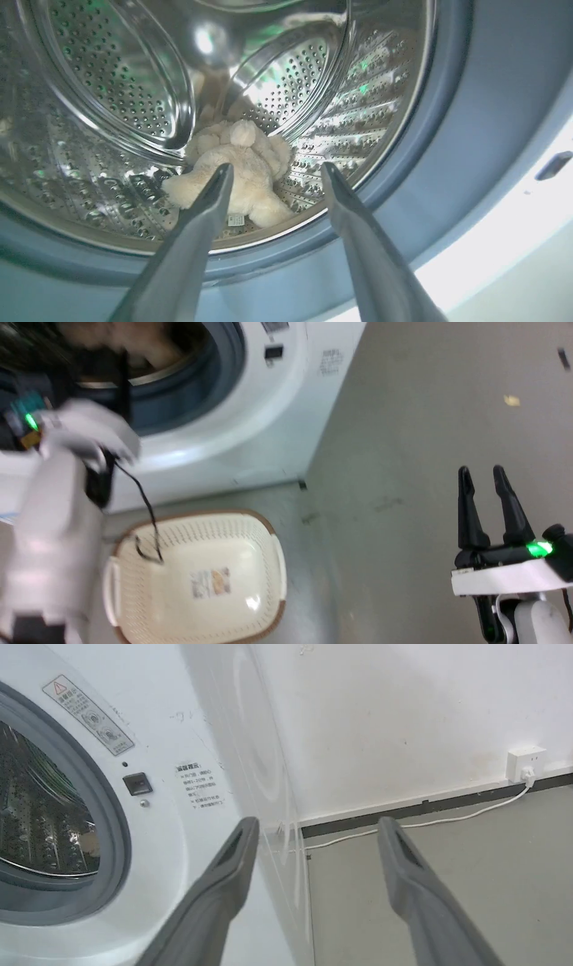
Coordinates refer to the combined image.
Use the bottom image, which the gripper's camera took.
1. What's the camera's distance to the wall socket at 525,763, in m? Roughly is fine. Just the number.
0.81
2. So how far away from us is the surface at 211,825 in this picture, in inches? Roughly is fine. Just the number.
12
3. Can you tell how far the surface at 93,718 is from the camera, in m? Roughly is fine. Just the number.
0.28
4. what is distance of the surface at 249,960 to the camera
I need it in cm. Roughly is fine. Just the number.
42
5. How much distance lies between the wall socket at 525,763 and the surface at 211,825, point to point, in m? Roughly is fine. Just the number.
0.93
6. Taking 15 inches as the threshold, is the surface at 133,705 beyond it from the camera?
no
